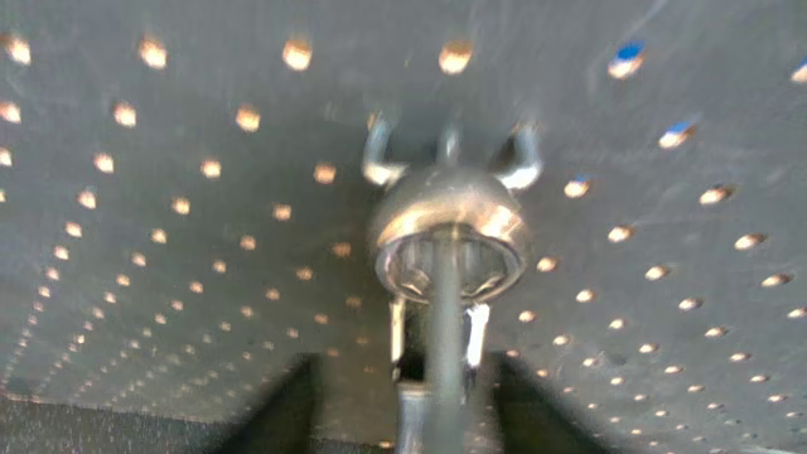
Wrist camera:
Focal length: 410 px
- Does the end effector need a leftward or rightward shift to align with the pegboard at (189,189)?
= left
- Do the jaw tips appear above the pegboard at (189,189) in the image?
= No.
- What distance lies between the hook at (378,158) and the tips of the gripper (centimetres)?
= 5.3
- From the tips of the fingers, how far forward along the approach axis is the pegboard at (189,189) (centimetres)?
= 1.6
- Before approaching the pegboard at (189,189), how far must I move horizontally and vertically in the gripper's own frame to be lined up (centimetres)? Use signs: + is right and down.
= (-5.0, -4.0)
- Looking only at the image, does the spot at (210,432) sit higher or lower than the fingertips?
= Lower.
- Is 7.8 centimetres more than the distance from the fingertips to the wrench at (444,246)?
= Yes.
